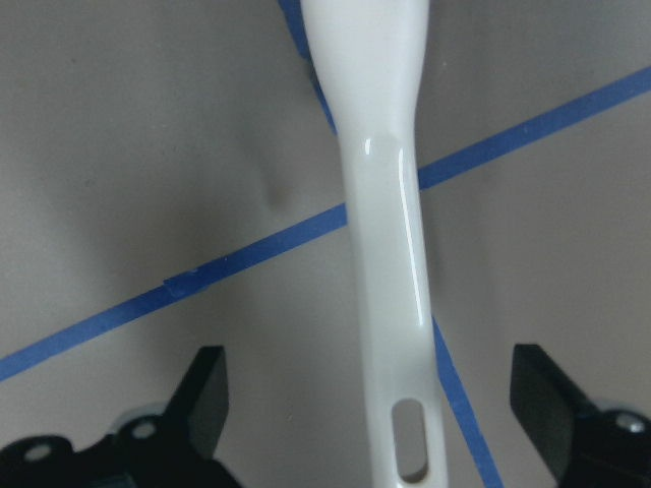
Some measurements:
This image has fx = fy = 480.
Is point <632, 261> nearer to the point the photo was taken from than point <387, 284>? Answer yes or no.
No
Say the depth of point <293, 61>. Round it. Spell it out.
Nineteen centimetres
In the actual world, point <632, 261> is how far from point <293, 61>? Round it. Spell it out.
Eighteen centimetres
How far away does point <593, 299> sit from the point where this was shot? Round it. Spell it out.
Twenty-four centimetres
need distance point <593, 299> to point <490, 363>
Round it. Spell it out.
Six centimetres
